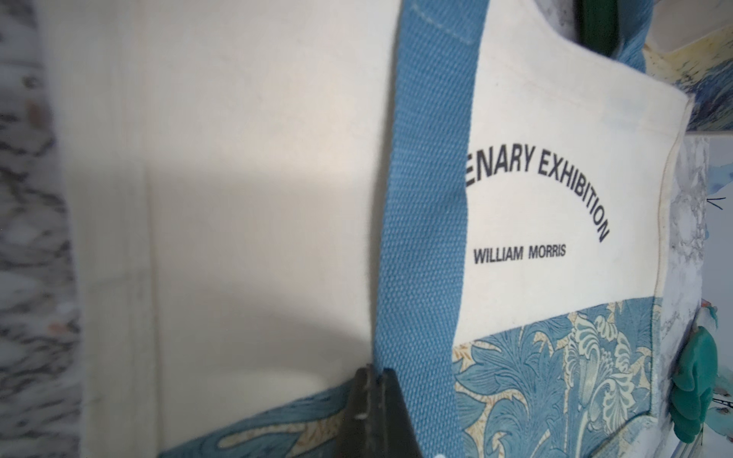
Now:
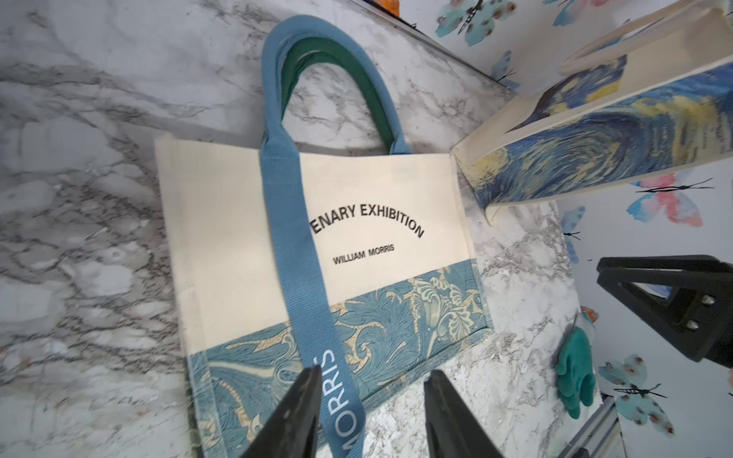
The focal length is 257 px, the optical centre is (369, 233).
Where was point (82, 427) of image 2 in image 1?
out of view
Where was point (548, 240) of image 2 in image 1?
[694, 205]
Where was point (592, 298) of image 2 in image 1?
[715, 288]
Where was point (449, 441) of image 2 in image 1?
on the gripper
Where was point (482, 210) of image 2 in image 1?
hidden
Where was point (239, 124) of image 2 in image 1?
out of view
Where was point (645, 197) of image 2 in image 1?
out of view
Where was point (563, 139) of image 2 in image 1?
out of view
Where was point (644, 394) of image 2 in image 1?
out of view
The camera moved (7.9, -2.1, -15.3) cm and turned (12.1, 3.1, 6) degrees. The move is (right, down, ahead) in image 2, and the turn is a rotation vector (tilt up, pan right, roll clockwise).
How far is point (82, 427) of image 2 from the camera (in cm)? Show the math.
Same point in image 1: out of view, so can't triangulate
Depth ≈ 16.7 cm
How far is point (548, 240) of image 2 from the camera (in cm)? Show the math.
Same point in image 1: (694, 205)
Lens distortion: small
Corrected for the turn = (694, 205) rotated by (-12.1, -3.1, -6) degrees = (655, 229)
Shift in x = 655 - 548 = 107 px
Pixels from centre = 655 - 369 = 286 px
Depth = (focal length × move right - pixels from centre × move ahead) / shift = (257 × 7.9 - 286 × (-15.3)) / 107 = (2030.3 - (-4375.8)) / 107 = 6406.1 / 107 = 59.9 cm
